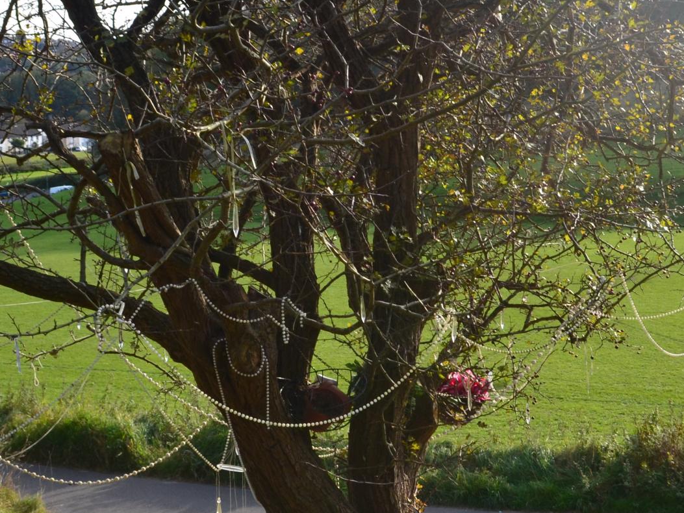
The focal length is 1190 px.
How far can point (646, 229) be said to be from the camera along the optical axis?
4554 millimetres

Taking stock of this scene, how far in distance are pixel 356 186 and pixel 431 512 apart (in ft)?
27.6

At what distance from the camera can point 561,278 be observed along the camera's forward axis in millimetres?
5393

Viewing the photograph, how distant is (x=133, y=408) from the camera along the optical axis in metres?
15.6

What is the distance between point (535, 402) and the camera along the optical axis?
17.7ft

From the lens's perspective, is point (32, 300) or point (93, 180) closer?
point (93, 180)

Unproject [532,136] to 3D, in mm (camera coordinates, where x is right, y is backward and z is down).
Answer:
(780, -4838, -489)

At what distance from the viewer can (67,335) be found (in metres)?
22.3

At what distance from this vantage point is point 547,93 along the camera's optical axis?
14.9 ft

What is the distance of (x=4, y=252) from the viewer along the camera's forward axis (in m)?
4.38

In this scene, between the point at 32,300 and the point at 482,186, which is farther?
the point at 32,300

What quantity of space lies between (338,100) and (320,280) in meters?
2.89

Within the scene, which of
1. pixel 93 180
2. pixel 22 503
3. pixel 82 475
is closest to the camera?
pixel 93 180

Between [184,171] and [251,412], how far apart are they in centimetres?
100

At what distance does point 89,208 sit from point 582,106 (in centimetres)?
185

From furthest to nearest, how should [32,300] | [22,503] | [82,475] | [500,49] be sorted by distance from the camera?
[32,300] → [82,475] → [22,503] → [500,49]

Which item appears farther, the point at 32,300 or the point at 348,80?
the point at 32,300

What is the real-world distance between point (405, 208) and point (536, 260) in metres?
0.57

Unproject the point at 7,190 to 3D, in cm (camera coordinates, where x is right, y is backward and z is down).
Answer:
(-108, -393, -21)

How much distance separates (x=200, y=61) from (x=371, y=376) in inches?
64.4

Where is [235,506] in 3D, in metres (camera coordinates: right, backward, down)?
(-1.09, -12.33, 2.58)

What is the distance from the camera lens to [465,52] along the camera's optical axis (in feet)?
16.0

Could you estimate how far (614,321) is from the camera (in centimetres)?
538
